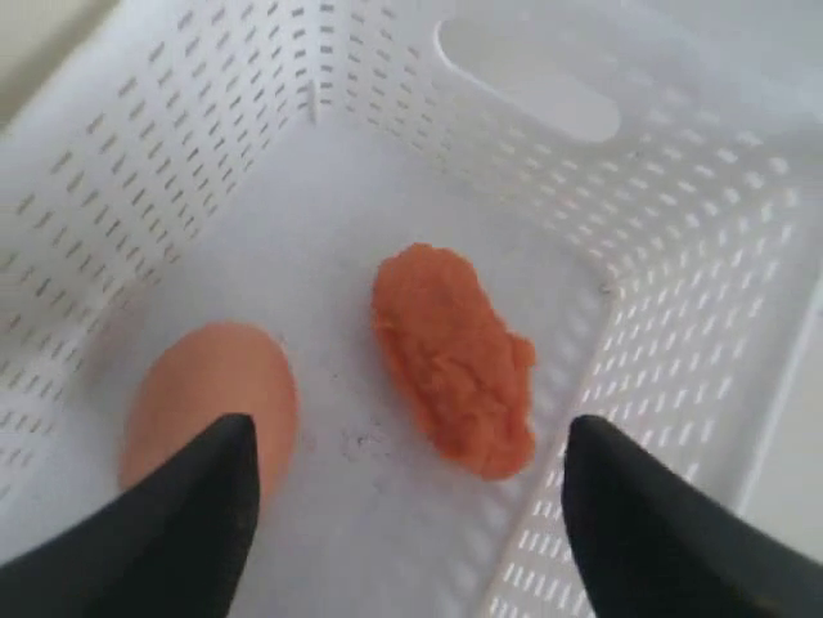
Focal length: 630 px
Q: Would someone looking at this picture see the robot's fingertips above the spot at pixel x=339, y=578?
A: Yes.
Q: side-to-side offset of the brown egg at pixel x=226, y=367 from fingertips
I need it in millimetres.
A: My estimate is 48 mm left.
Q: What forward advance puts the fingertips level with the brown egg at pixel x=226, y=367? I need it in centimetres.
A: It's 4.7 cm.
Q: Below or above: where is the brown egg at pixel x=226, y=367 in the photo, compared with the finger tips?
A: In the photo, the brown egg at pixel x=226, y=367 is above the finger tips.
